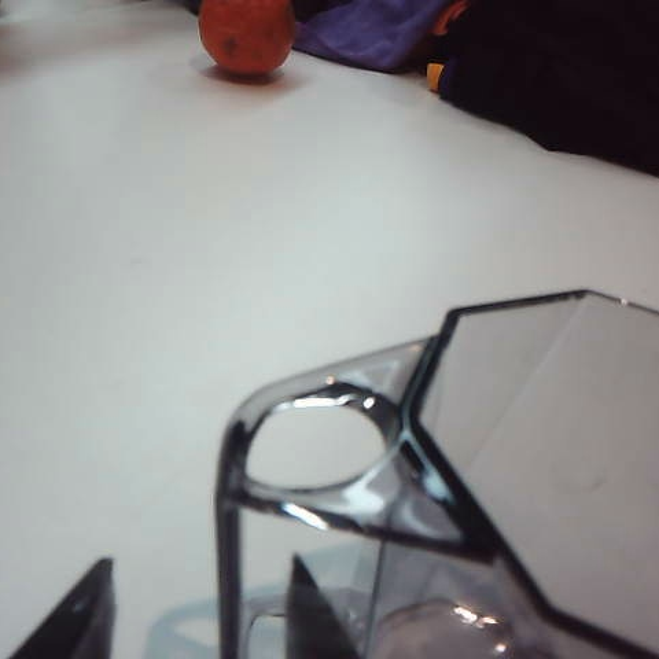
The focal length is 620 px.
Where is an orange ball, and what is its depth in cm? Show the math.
Location: (246, 35)
Edge pixels: (201, 37), (293, 37)
Span in pixels = 293 − 201 = 92 px
Real span ≈ 7.3 cm
Distance from the camera = focal length × real span ÷ span in pixels = 620 × 7.3 ÷ 92 = 49.2 cm
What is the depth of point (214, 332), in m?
0.261
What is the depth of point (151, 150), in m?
0.395
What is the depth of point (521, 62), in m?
0.479
